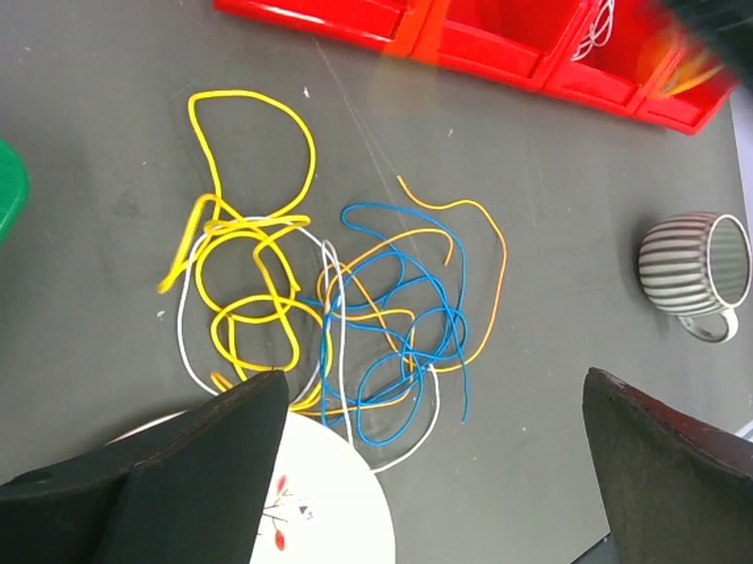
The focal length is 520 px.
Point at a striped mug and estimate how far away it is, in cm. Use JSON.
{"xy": [695, 270], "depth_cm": 45.5}
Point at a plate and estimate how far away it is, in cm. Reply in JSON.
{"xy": [316, 539], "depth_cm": 30.4}
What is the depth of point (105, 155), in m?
0.255
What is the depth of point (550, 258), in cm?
44.4
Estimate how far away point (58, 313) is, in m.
0.242
